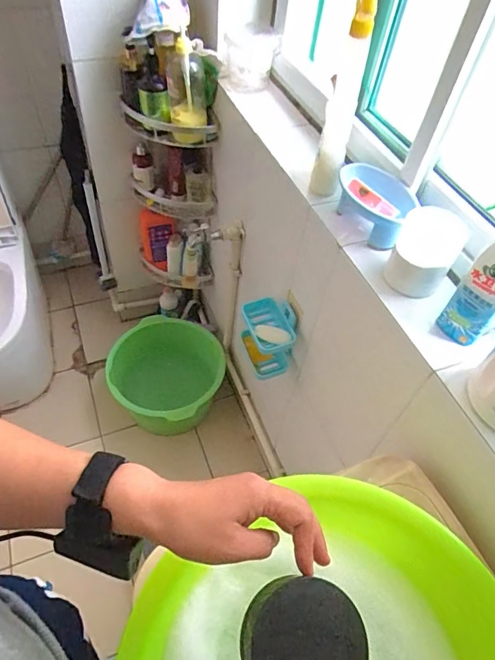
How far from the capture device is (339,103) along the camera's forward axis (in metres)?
0.69

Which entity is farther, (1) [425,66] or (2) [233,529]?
(1) [425,66]

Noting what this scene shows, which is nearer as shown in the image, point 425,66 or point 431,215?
point 431,215

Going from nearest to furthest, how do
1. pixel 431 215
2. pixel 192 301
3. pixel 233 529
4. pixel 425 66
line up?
pixel 233 529 < pixel 431 215 < pixel 425 66 < pixel 192 301

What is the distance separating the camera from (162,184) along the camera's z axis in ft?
4.30

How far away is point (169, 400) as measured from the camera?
50.72 inches

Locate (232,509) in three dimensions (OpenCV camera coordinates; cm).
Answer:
(-1.1, 13.4, 33.6)

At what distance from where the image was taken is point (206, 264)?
55.49 inches

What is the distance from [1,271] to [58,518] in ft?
4.24

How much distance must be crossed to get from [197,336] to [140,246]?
1.129 feet

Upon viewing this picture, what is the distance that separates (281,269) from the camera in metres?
1.29

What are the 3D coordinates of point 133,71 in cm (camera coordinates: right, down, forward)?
(-26.5, -60.3, 104.9)

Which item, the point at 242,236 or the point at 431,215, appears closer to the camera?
the point at 431,215

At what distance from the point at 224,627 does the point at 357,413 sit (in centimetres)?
98.3

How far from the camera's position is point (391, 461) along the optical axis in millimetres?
623

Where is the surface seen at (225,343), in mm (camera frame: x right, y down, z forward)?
(-73, 43, 1475)

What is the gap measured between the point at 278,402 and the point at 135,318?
2.112ft

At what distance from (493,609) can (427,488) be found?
0.519 feet

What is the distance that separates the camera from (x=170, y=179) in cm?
127.7

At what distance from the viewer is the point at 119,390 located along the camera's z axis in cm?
131.8

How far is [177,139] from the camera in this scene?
3.520ft

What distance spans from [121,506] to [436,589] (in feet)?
1.12

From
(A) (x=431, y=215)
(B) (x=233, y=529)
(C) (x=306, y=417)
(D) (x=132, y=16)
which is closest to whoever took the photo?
(B) (x=233, y=529)
